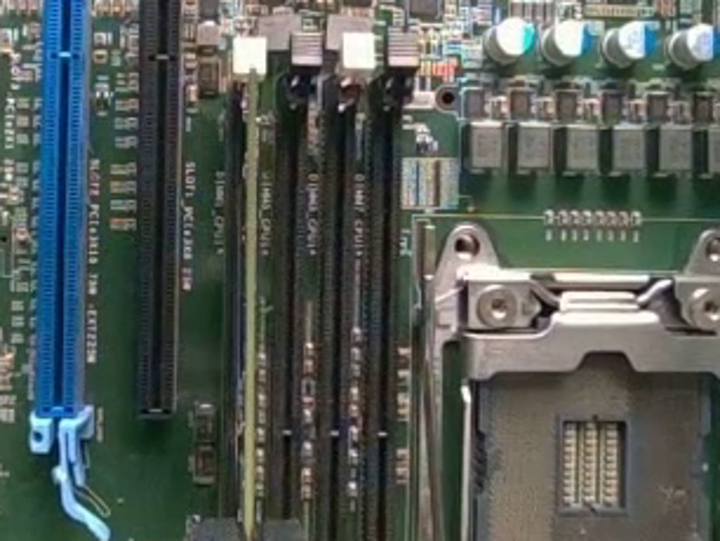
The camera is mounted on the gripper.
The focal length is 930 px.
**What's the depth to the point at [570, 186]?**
approx. 0.22 m

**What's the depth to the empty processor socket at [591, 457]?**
approx. 0.22 m

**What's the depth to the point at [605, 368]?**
approx. 0.22 m

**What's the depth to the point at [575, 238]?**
approx. 0.22 m

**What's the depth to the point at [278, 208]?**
approx. 0.20 m

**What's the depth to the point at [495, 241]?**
approx. 0.21 m

